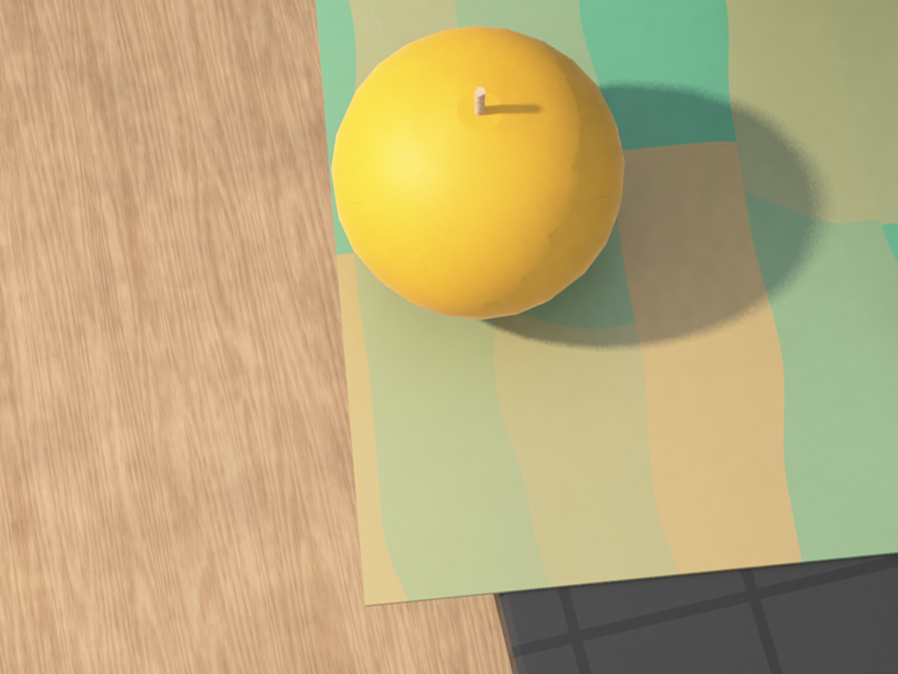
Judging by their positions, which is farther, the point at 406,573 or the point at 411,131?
the point at 406,573

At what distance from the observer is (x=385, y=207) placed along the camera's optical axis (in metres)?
0.397

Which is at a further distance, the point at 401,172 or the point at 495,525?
the point at 495,525

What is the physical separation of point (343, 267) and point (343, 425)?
0.929m

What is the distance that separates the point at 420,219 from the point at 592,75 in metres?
0.107

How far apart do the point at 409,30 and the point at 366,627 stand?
0.904m

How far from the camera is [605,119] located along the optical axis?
409 millimetres

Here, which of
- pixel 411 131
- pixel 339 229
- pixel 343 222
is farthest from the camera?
pixel 339 229

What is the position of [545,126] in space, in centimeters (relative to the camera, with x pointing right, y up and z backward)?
(2.4, 5.2, -39.2)

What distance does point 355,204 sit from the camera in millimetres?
405

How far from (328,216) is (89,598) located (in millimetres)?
395

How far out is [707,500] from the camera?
1.415ft

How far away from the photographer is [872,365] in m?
0.444

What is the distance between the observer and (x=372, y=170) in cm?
39.8

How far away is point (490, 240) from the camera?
392 mm

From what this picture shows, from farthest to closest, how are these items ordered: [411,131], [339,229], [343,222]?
[339,229]
[343,222]
[411,131]

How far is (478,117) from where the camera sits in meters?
0.391

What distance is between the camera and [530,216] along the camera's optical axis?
1.286 feet

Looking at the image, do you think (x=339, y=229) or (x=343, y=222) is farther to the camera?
(x=339, y=229)

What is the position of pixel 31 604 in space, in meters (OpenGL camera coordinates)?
(-0.347, -0.222, -1.327)

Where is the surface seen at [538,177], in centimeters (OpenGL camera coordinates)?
(2.2, 3.9, -39.1)

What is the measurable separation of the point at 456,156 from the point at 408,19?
0.106 metres

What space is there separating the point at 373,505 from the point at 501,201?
0.095m
